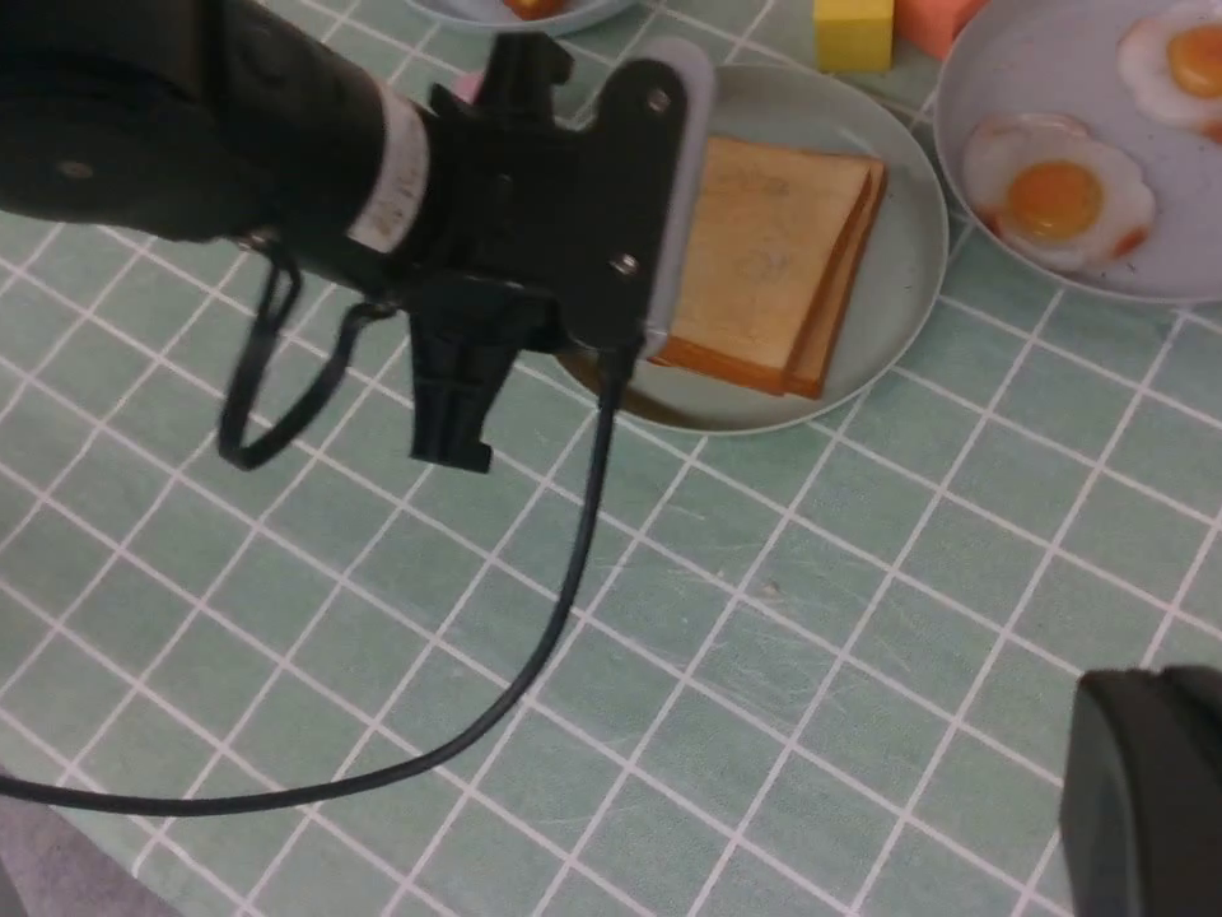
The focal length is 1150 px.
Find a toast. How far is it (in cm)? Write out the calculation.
Pixel: (777, 237)
Endpoints: (741, 385), (799, 151)
Apparent span = √((799 − 741)² + (385 − 151)²) = 241 px
True span ≈ 10.5 cm
Distance from the camera = focal length × true span ÷ apparent span = 1150 × 10.5 ÷ 241 = 50.1 cm
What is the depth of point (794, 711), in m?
0.44
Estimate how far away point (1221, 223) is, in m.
0.49
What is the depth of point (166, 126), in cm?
25.2
